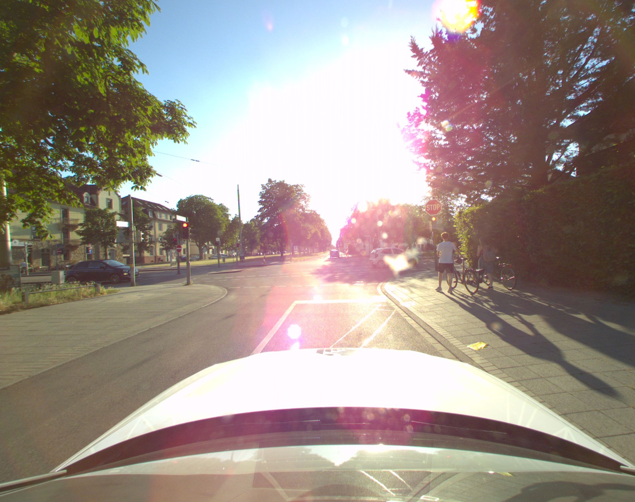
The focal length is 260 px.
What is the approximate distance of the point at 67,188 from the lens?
31.0ft

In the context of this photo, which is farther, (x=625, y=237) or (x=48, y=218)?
(x=48, y=218)

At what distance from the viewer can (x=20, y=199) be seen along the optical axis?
9.05 metres

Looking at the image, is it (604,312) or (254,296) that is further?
(254,296)

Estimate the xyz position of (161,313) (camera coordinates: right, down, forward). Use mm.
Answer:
(-3893, 1537, 6814)

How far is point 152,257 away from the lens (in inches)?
2737

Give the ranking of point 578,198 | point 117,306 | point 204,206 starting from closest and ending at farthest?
1. point 578,198
2. point 117,306
3. point 204,206

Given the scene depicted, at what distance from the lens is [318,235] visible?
250 ft

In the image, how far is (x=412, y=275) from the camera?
1316 cm

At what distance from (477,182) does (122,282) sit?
846 inches

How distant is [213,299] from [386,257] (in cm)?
1313

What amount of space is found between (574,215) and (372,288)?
20.9 ft

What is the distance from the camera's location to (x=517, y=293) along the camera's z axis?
6.69m

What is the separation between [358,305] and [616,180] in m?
6.24

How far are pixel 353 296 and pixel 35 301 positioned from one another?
9.24 metres

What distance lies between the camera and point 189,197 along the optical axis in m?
62.4

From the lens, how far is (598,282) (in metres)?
5.74

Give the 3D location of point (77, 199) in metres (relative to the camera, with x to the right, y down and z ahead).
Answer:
(-8.26, -1.77, 9.57)

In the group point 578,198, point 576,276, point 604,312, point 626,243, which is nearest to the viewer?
point 604,312

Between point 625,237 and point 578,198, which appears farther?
point 578,198

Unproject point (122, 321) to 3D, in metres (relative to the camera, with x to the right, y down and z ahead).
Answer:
(-4.27, 1.53, 6.05)

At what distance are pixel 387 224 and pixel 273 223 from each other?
1736 cm

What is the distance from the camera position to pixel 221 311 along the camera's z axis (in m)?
6.91
